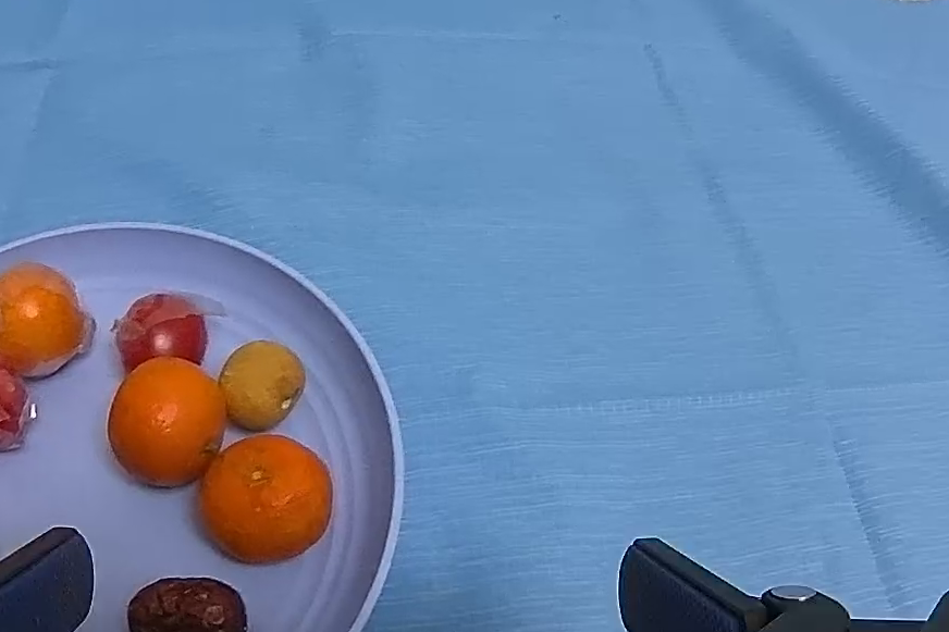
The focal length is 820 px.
Rejecting the object shown lower in the frame, which of the dark brown wrinkled fruit at (173, 615) or the orange at (269, 486) would be chosen?
Answer: The orange.
Cropping slivers off the image's upper edge, which object is lost sooner, the orange at (269, 486) or the dark brown wrinkled fruit at (173, 615)?
Answer: The orange.
